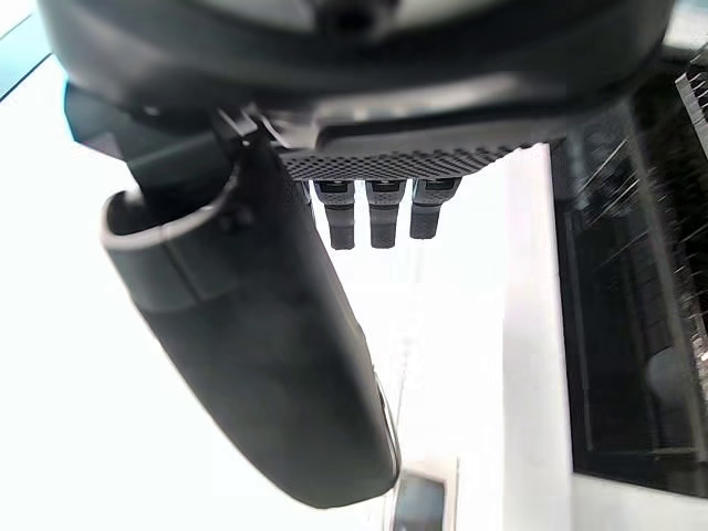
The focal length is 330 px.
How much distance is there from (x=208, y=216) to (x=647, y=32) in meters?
0.065

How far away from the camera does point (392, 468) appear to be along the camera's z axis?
0.084 meters

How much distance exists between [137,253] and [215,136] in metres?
0.020

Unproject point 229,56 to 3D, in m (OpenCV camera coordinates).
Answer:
(-0.017, -0.027, 0.042)

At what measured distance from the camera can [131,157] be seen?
49 millimetres

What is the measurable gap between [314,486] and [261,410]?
28 millimetres

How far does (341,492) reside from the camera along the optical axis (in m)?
0.079

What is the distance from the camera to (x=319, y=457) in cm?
7.3

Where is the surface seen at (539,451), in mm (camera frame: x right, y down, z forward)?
(99, 100, 184)

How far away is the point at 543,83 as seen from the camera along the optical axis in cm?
4.7

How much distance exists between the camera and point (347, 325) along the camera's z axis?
68 millimetres

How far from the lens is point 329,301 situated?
63 millimetres

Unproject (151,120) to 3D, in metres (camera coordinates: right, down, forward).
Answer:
(-0.030, -0.022, 0.048)

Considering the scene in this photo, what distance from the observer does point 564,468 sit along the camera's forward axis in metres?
0.182

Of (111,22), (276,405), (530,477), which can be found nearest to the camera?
(111,22)

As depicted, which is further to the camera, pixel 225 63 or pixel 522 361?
pixel 522 361

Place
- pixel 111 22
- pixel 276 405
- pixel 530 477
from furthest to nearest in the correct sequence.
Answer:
pixel 530 477 → pixel 276 405 → pixel 111 22

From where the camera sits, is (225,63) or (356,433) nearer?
(225,63)

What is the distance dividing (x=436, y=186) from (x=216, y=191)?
8.7 centimetres

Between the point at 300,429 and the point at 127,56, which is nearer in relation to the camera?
the point at 127,56

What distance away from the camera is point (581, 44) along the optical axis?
0.141 ft

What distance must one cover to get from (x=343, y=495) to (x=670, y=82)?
0.606 meters

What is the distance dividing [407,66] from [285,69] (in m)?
0.016
